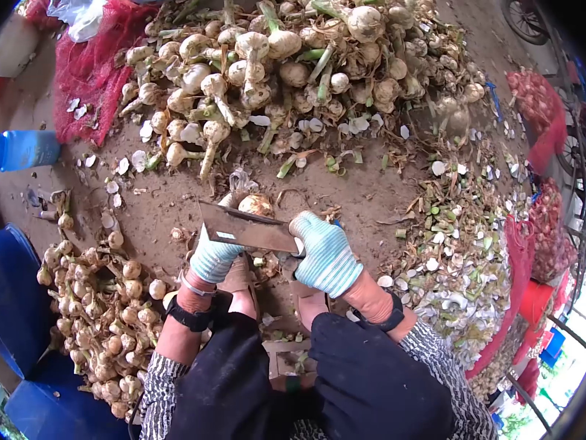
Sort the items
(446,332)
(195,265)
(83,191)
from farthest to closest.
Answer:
(446,332) → (83,191) → (195,265)

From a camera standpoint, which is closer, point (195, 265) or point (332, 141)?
point (195, 265)

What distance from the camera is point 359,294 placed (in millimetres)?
270

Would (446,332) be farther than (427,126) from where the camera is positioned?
Yes

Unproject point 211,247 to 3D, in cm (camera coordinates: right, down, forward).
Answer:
(-9.9, 3.3, 26.1)

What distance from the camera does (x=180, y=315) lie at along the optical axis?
0.256m

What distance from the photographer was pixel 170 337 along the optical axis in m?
0.246

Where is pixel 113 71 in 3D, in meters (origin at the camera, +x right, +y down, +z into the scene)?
(-0.425, -0.372, 0.320)

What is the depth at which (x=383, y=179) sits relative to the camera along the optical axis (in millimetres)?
490

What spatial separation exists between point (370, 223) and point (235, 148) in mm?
341

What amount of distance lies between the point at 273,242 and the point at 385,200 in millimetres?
352

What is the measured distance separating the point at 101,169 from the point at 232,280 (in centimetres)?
42.4

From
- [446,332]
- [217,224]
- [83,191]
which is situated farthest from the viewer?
[446,332]

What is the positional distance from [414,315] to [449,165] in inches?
15.49

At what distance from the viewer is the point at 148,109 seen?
0.381 metres

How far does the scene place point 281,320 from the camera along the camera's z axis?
533 millimetres

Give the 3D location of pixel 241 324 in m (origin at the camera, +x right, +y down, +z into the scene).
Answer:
(-0.082, 0.169, 0.331)

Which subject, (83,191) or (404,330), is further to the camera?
(83,191)

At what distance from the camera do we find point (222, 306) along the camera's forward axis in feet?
1.071

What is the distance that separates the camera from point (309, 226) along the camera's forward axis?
0.912 feet

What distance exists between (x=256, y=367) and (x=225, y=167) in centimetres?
36.7

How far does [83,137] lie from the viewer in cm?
33.9

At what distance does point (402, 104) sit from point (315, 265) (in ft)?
1.459
